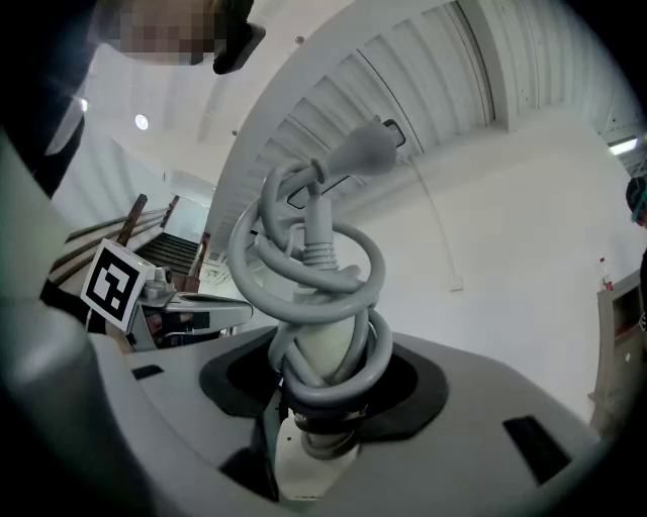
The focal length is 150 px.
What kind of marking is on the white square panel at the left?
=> A blocky black-and-white marker pattern
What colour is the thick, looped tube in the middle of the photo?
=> Grey
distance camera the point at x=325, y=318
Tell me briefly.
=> About 6 cm from the camera.
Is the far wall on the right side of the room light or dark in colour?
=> The wall is light, close to white.
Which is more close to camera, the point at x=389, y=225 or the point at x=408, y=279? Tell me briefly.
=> Going with the point at x=408, y=279.
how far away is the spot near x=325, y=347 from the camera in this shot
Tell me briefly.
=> Roughly 7 cm from the viewpoint.
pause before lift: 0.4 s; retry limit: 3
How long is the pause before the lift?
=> The pause before the lift is 0.4 s.
